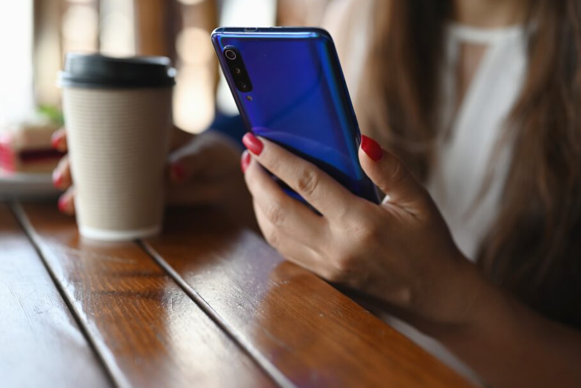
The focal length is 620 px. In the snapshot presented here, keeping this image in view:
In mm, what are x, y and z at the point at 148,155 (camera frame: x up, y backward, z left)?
(45, -727, 167)

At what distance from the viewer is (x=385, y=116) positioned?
130 cm

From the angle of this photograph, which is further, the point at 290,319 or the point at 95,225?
the point at 95,225

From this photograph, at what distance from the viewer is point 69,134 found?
0.72 metres

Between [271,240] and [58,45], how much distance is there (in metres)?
4.00

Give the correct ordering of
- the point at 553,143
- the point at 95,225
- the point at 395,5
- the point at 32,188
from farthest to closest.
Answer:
the point at 395,5, the point at 553,143, the point at 32,188, the point at 95,225

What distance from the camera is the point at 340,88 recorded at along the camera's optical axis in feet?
1.72

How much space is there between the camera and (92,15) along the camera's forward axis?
432 cm

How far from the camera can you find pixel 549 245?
1.06 m

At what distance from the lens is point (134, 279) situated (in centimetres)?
60

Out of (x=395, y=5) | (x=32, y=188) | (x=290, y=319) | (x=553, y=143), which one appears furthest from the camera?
(x=395, y=5)

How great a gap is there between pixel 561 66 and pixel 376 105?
37cm

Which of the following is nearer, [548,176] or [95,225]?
[95,225]

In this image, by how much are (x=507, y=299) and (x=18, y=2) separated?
4.13 metres

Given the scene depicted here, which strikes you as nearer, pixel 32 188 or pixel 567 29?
pixel 32 188

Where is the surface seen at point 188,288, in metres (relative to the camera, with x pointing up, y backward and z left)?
(-0.09, -0.58, 0.10)

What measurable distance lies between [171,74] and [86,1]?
3960mm

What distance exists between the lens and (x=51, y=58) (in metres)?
4.21

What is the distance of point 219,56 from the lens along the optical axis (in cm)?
56

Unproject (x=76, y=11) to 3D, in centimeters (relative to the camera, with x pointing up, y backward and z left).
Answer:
(125, -424, 147)

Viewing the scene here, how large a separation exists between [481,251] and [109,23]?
12.8 feet

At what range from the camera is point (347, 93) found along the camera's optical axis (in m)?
0.53
